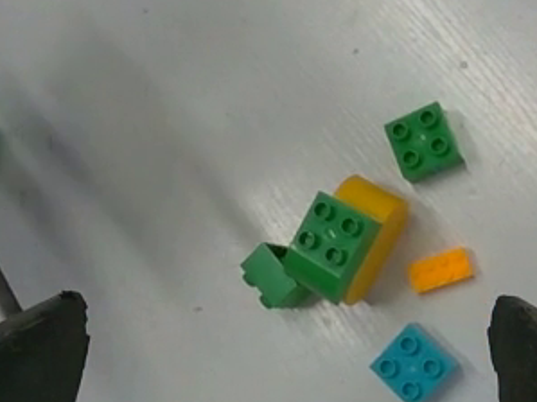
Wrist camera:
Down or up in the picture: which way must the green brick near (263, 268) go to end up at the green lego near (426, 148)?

up

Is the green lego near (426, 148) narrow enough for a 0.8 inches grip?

no

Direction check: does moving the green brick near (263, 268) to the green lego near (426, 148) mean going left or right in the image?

right

